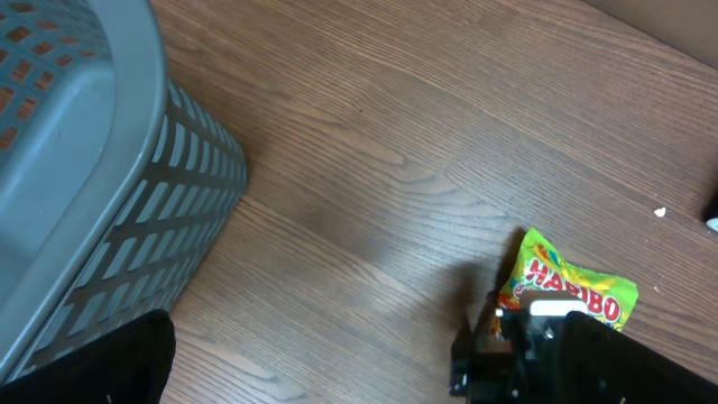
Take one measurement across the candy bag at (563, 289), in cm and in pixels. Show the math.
Actual span ≈ 12.9 cm
Opposite edges: (514, 267), (627, 318)
Span in the image = √((627 - 514)² + (318 - 267)²) = 124 px
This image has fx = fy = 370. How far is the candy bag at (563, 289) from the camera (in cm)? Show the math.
Depth = focal length · actual span / span in the image = 370 · 12.9 / 124 = 38.5 cm
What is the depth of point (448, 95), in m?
0.411
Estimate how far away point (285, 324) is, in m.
0.409
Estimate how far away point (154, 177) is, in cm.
18.7
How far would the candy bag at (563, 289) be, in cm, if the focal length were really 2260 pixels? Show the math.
Depth = focal length · actual span / span in the image = 2260 · 12.9 / 124 = 235.1 cm
